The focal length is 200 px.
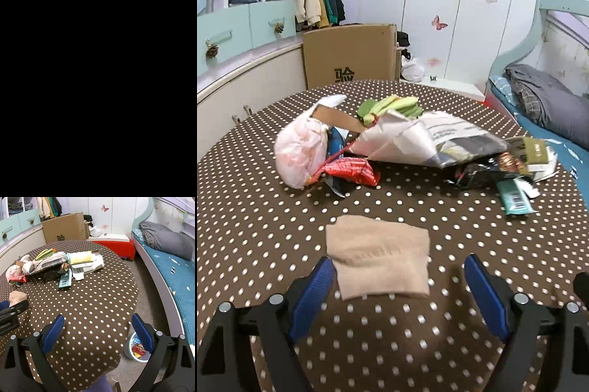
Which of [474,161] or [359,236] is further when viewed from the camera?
[474,161]

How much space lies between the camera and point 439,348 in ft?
0.294

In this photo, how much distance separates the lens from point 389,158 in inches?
5.78

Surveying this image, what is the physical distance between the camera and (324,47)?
72.0cm

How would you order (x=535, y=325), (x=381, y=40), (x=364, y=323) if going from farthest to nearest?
(x=381, y=40), (x=364, y=323), (x=535, y=325)

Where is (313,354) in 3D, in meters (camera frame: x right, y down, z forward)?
(-0.049, 0.093, 0.083)

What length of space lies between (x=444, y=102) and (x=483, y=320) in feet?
1.011

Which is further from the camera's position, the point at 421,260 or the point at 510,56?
the point at 510,56

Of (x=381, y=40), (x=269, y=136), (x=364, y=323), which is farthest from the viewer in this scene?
(x=381, y=40)

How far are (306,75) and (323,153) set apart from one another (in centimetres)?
98.3

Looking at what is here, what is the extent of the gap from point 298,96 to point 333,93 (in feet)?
0.230

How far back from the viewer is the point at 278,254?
0.408 ft

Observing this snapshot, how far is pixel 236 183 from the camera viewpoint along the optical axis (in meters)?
0.167

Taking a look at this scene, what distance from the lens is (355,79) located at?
86.7 centimetres

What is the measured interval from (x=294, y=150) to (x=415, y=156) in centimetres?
8.8

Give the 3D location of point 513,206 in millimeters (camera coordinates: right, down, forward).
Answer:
(106, 8, 152)

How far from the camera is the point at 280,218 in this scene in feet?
0.472

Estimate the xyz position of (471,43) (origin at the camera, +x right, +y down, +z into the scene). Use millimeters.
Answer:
(599, -1217, 1136)

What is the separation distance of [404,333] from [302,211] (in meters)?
0.118

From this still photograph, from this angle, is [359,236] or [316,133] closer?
[359,236]

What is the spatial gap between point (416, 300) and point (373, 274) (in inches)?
1.24

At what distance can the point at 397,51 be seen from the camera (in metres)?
1.065

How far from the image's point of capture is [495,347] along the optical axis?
8.6cm
